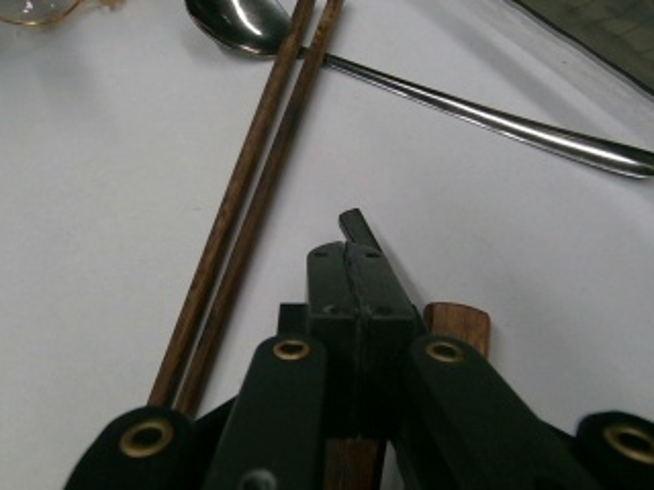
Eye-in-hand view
Q1. Could you figure out which of the point at x=550, y=56 and the point at x=342, y=448 is farther away?
A1. point at x=550, y=56

Q2. Could you figure out which of the point at x=556, y=229 and the point at x=103, y=84 is farther away?
A2. point at x=103, y=84

Q3. Could you figure out which of the point at x=221, y=197 and the point at x=231, y=393 is farther away?
A3. point at x=221, y=197

Q4. Please tell me the depth of the point at x=589, y=446 as seen from the camera. (in cm) Number only.
A4. 5.4

